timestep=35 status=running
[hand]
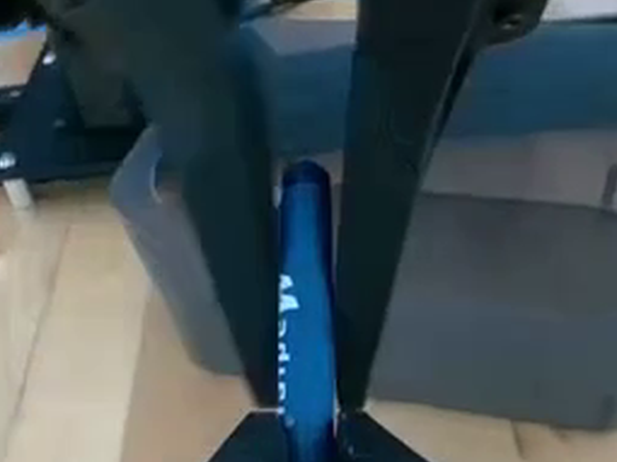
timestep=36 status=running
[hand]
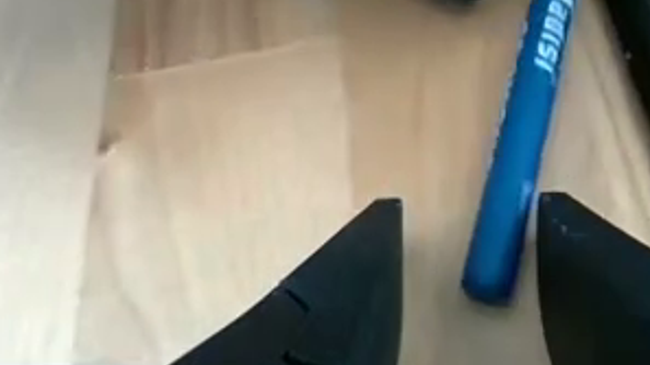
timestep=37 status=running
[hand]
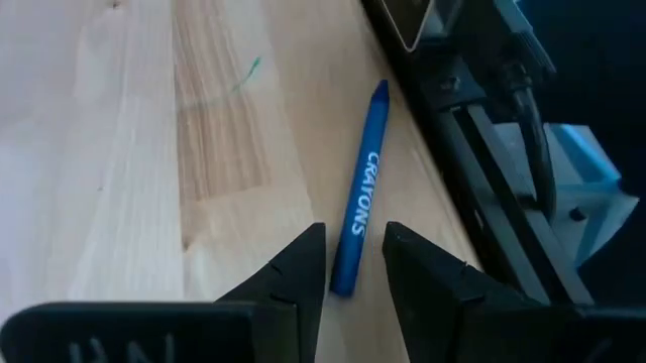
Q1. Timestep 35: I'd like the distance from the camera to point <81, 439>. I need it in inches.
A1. around 11.3 inches

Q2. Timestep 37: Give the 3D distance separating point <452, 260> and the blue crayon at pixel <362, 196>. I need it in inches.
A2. around 1.7 inches

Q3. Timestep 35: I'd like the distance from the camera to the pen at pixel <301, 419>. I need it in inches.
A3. around 4.0 inches

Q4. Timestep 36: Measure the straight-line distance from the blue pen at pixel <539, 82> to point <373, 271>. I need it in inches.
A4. around 1.9 inches

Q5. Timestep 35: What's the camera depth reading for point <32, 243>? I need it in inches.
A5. around 15.0 inches

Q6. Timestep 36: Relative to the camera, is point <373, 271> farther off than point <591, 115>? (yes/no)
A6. no

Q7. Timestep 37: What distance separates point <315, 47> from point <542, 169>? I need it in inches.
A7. around 4.2 inches

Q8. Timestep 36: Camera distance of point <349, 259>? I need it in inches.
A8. around 3.4 inches

